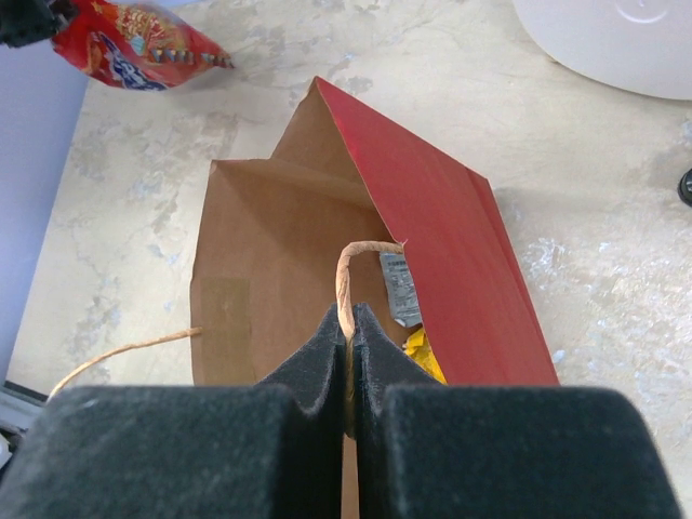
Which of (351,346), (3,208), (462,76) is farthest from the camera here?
(3,208)

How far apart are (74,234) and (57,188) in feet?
0.384

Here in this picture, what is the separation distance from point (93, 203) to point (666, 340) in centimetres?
83.1

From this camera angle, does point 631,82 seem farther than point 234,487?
Yes

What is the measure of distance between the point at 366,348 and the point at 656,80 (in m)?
0.441

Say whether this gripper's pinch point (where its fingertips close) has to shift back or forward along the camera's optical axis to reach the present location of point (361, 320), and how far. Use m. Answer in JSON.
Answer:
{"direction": "back", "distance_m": 0.028}

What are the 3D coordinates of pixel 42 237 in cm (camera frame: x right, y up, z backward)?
(-57.0, 5.1, -77.0)

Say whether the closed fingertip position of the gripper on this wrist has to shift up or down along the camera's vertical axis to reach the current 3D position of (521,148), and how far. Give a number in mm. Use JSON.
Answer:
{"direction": "up", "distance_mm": 144}

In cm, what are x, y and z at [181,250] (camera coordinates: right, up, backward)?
(-25.6, 2.2, -62.9)

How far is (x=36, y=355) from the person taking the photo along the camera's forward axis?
0.711 m

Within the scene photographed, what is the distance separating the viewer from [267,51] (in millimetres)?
639

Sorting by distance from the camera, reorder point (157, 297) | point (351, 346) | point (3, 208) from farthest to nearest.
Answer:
point (3, 208) → point (157, 297) → point (351, 346)

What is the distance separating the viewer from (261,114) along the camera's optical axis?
62.0cm

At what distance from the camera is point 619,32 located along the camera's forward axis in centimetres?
35.7

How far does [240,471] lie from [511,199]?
0.473 metres

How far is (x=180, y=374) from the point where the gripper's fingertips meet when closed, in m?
0.516

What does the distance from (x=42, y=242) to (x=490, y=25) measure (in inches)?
32.20

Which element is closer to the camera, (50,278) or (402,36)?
(402,36)

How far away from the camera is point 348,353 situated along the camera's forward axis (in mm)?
103

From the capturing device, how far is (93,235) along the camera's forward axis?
0.712 meters

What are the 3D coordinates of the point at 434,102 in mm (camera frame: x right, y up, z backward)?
(99, 199, -516)

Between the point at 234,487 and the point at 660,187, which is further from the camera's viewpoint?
the point at 660,187

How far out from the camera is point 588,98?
447 mm

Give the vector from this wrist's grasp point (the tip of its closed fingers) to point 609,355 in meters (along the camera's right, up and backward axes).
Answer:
(0.243, -0.069, -0.247)

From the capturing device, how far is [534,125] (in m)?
0.464

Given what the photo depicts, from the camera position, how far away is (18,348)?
2.404ft

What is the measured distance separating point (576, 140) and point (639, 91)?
0.222ft
